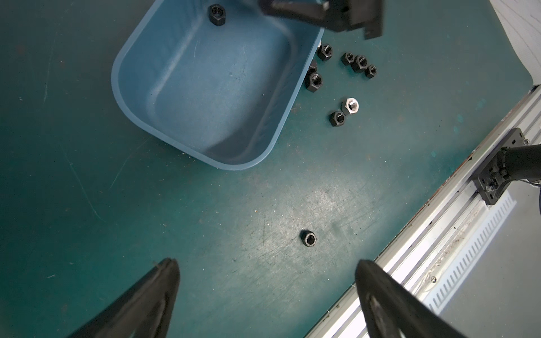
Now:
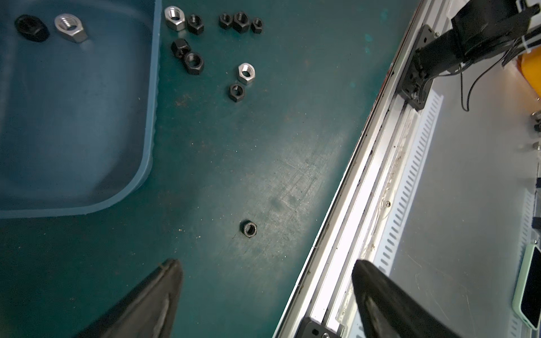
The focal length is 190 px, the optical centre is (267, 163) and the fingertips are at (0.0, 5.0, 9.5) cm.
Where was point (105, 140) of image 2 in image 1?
[228, 115]
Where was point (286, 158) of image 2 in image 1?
[357, 192]
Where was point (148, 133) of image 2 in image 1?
[280, 127]
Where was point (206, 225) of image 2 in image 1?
[276, 218]
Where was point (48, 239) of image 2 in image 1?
[167, 170]
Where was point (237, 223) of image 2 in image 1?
[299, 228]
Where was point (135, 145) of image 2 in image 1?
[246, 129]
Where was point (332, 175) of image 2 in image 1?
[390, 226]
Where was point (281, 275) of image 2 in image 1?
[319, 294]
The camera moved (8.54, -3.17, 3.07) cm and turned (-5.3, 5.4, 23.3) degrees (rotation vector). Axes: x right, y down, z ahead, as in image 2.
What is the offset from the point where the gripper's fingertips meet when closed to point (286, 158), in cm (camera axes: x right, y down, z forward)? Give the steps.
Same point in image 1: (357, 192)
Lens distortion: small
With the camera's turn undone = (357, 192) rotated by (5.3, -5.4, -23.3) degrees = (337, 141)
Parallax in x = 337 - 286 = 51 px
Pixels from centre = 337 - 267 = 70 px
Depth = (focal length × move right - pixels from centre × move ahead) / parallax = (190 × 8.54 - 70 × 3.07) / 51 = (1622.6 - 214.9) / 51 = 1407.7 / 51 = 27.6 cm
Right of the camera = (x - centre x) × depth / focal length = (286 - 267) × 27.6 / 190 = 2.8 cm
Down from the camera = (y - centre y) × depth / focal length = (158 - 163) × 27.6 / 190 = -0.7 cm
From the fingertips = (right, down, depth) - fingertips = (2.8, -0.7, 27.6) - (0.0, 5.0, 9.5) = (2.8, -5.7, 18.1) cm
Between the fingers? no
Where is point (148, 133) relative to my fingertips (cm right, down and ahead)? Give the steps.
Same point in image 1: (280, 127)
Lens distortion: small
With the camera's turn undone = (280, 127) rotated by (5.3, -5.4, -23.3) degrees = (243, 110)
Parallax in x = 243 - 148 = 95 px
Pixels from centre = 243 - 267 = -24 px
Depth = (focal length × move right - pixels from centre × move ahead) / parallax = (190 × 8.54 - (-24) × 3.07) / 95 = (1622.6 - (-73.68)) / 95 = 1696.28 / 95 = 17.9 cm
Right of the camera = (x - centre x) × depth / focal length = (148 - 267) × 17.9 / 190 = -11.2 cm
Down from the camera = (y - centre y) × depth / focal length = (133 - 163) × 17.9 / 190 = -2.8 cm
From the fingertips = (right, down, depth) - fingertips = (-11.2, -2.8, 17.9) - (0.0, 5.0, 9.5) = (-11.2, -7.8, 8.4) cm
Between the fingers? no
